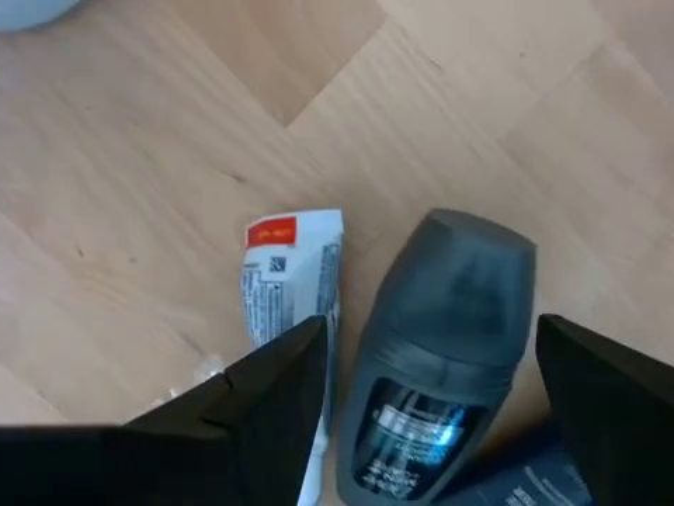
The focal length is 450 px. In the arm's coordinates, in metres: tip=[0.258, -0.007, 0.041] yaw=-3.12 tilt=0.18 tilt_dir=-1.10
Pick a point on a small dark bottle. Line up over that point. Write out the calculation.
Small dark bottle: at (444, 357)
Going straight down, the gripper lands at: (430, 326)
Offset right in the picture ≈ 0.004 m
Offset up in the picture ≈ -0.008 m
Picture right, in the arm's axes = (cos(yaw), sin(yaw)) = (cos(-3.12), sin(-3.12)) = (-1.000, -0.022)
Picture up, in the arm's axes = (-sin(yaw), cos(yaw)) = (0.022, -1.000)
Move = offset right · picture right + offset up · picture up = 0.004 · (-1.000, -0.022) + (-0.008) · (0.022, -1.000) = (-0.004, 0.008) m
Goal = tip + move = (0.258, -0.007) + (-0.004, 0.008) = (0.254, 0.001) m
Distance to move = √((-0.004)² + 0.008²) = 0.009 m
Lined up before the move (within 0.02 m)? 0.009 < 0.02, so yes
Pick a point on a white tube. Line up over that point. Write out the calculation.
White tube: at (280, 304)
Going straight down, the gripper lands at: (430, 326)
Offset right in the picture ≈ -0.045 m
Offset up in the picture ≈ -0.002 m
Picture right, in the arm's axes = (cos(yaw), sin(yaw)) = (cos(-3.12), sin(-3.12)) = (-1.000, -0.022)
Picture up, in the arm's axes = (-sin(yaw), cos(yaw)) = (0.022, -1.000)
Move = offset right · picture right + offset up · picture up = -0.045 · (-1.000, -0.022) + (-0.002) · (0.022, -1.000) = (0.045, 0.003) m
Goal = tip + move = (0.258, -0.007) + (0.045, 0.003) = (0.303, -0.004) m
Distance to move = √(0.045² + 0.003²) = 0.045 m
Lined up before the move (within 0.02 m)? 0.045 ≥ 0.02, so no
